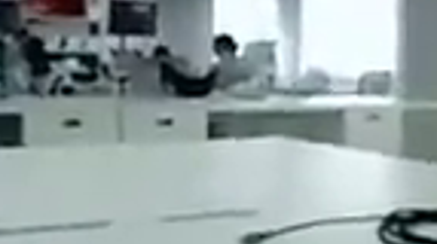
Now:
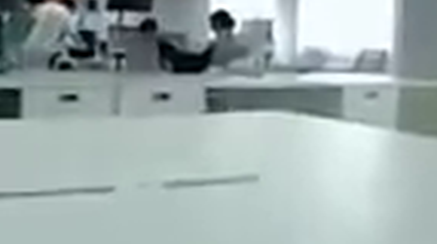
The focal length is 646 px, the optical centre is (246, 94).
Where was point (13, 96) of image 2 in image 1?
[15, 121]
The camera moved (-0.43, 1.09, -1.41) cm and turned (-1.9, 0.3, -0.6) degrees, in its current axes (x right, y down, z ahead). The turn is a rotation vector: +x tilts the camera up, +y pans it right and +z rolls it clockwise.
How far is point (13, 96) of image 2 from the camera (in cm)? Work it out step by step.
Match in image 1: (15, 121)
Lens distortion: too large to triangulate
Depth by eye: about 250.0 cm
